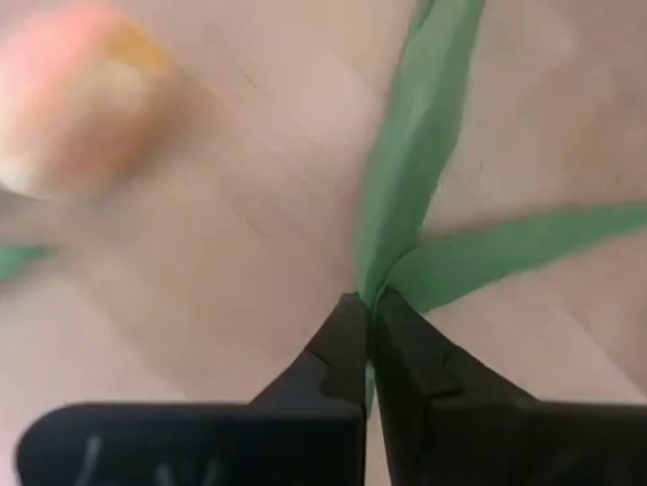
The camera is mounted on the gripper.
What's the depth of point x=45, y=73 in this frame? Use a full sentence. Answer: The camera is separated from point x=45, y=73 by 8.0 centimeters.
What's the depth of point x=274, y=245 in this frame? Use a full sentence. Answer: The camera is separated from point x=274, y=245 by 11.1 centimeters.
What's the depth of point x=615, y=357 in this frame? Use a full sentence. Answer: The camera is separated from point x=615, y=357 by 11.4 centimeters.
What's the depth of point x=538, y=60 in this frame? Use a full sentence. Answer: The camera is separated from point x=538, y=60 by 10.4 centimeters.
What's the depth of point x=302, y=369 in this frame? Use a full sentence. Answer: The camera is separated from point x=302, y=369 by 6.6 centimeters.
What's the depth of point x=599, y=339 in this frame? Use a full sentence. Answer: The camera is separated from point x=599, y=339 by 11.3 centimeters.
